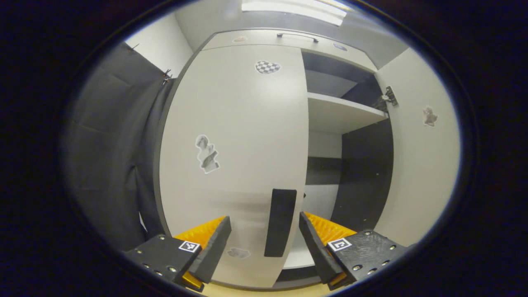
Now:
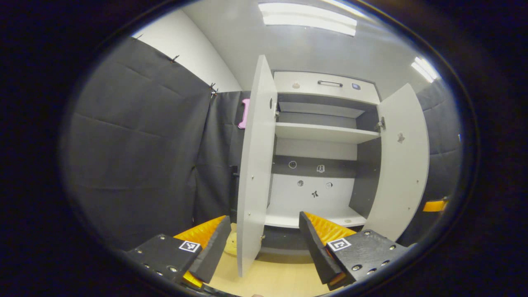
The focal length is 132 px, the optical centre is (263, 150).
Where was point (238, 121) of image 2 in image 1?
hidden
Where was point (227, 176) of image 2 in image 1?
hidden
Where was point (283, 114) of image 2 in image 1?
hidden
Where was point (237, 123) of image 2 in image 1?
hidden
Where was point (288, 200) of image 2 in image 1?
hidden
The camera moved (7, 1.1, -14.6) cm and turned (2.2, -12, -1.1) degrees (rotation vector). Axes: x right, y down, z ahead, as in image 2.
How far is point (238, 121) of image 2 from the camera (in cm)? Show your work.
In image 1: hidden, so can't triangulate
Depth by eye ≈ 95.8 cm
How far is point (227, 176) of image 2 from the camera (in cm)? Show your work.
In image 1: hidden, so can't triangulate
Depth by eye ≈ 89.6 cm
